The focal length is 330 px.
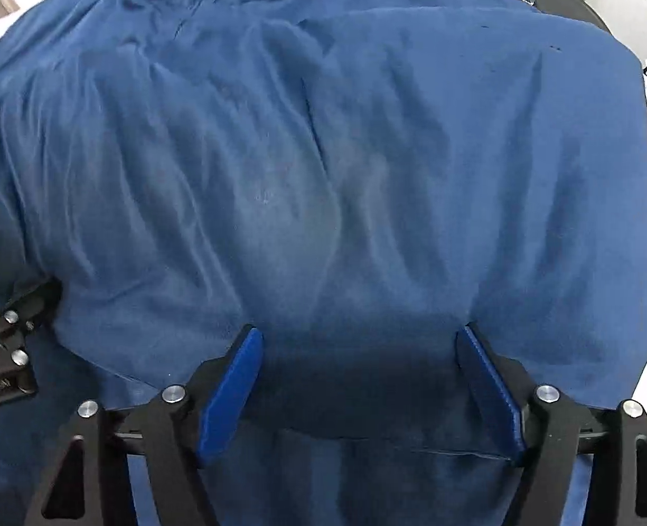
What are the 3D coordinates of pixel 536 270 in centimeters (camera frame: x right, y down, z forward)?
(7.9, 0.3, 10.2)

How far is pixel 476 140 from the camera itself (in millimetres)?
110

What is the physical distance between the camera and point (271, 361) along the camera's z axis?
4.58 inches

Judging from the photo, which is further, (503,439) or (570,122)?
(570,122)

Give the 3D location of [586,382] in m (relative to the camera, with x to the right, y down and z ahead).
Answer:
(0.101, 0.048, 0.089)

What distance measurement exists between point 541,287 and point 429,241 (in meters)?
0.047

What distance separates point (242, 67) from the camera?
13.3 centimetres

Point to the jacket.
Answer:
[307,138]

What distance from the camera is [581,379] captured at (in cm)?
9.0

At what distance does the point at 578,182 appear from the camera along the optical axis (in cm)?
10.0

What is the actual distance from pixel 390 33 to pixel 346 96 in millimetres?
40

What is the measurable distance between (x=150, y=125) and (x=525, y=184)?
169 mm

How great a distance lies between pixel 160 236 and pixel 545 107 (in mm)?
176

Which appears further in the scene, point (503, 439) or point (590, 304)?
point (590, 304)

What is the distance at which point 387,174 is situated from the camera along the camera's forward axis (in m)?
0.117

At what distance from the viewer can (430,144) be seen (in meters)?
0.114

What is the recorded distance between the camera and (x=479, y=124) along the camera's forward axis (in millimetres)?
110
